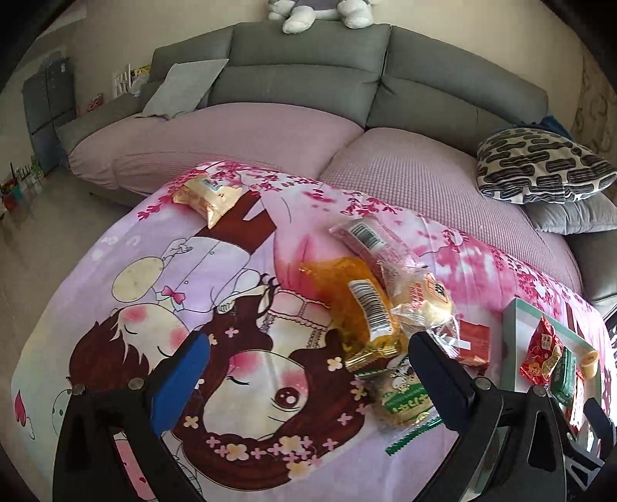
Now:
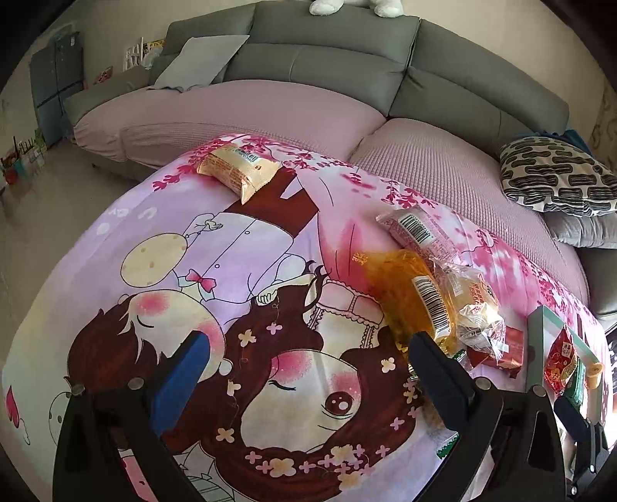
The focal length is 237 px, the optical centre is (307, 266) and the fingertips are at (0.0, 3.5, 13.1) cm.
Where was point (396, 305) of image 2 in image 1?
[341, 309]
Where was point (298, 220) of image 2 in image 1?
[256, 239]
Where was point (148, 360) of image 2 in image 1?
[133, 361]
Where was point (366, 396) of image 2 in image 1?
[312, 392]
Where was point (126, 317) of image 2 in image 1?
[116, 327]
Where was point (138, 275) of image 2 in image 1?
[125, 292]
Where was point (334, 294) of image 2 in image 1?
[285, 301]
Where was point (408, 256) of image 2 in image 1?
[348, 262]
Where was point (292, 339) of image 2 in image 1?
[247, 341]
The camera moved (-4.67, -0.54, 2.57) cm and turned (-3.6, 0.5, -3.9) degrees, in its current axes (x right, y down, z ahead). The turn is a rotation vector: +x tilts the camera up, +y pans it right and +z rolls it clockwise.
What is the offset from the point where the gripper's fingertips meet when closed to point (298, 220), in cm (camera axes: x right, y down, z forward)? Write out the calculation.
Match in image 1: (256, 239)
Lens distortion: small
With the camera's turn undone = (256, 239) rotated by (3.6, -0.5, 3.9) degrees = (256, 220)
Parallax in x = 256 − 298 = -42 px
Pixels from centre = 256 − 307 = -51 px
Depth = (focal length × move right − pixels from centre × move ahead) ÷ parallax = (237 × (-4.67) − (-51) × 2.57) ÷ (-42) = (-1106.79 − (-131.07)) ÷ (-42) = -975.72 ÷ (-42) = 23.2 cm
Right of the camera = (x − centre x) × depth ÷ focal length = (298 − 307) × 23.2 ÷ 237 = -0.9 cm
Down from the camera = (y − centre y) × depth ÷ focal length = (220 − 266) × 23.2 ÷ 237 = -4.5 cm
Offset = (right, down, depth) − fingertips = (-0.9, -4.5, 23.2) − (0.0, 3.5, 13.1) = (-0.9, -8.0, 10.1) cm
Between the fingers? no
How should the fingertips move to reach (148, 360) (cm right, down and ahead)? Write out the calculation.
Match in image 1: (133, 361)
Lens distortion: too large to triangulate
Depth by eye ≈ 13.6 cm
Right of the camera ≈ -11.8 cm
Down from the camera ≈ 7.0 cm
Offset = (right, down, depth) − fingertips = (-11.8, 7.0, 13.6) − (0.0, 3.5, 13.1) = (-11.8, 3.5, 0.5) cm
Between the fingers? no
